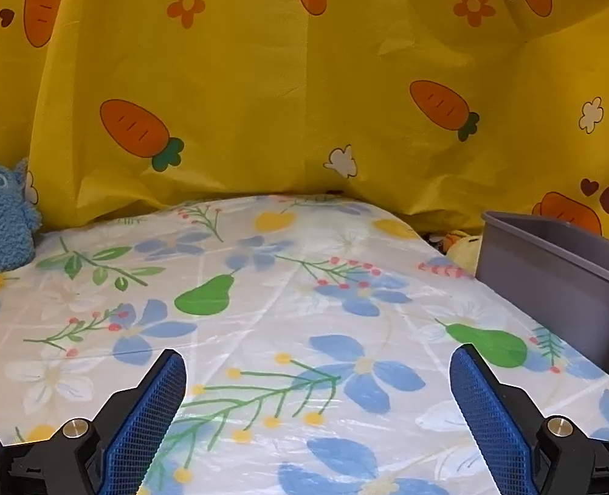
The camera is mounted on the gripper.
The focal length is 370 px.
Compute the depth of pixel (385, 393) in camera coordinates. In centimeters, please. No need to be exact. Reply in plain English.
26 centimetres or so.
Compute the depth of pixel (101, 121) in camera coordinates. In centimeters, please. No need to be exact. Reply in plain English.
51 centimetres or so.
Compute the depth of pixel (436, 270) in camera coordinates. In centimeters, please. No need to be exact. Reply in plain English.
44 centimetres or so.
Compute the depth of pixel (459, 456) in camera coordinates. In centimeters, please. No need to be exact. Reply in plain English.
20 centimetres or so.
Compute the depth of pixel (31, 157) in camera coordinates. In centimeters, please. No need to be exact. Reply in plain English.
44 centimetres or so.
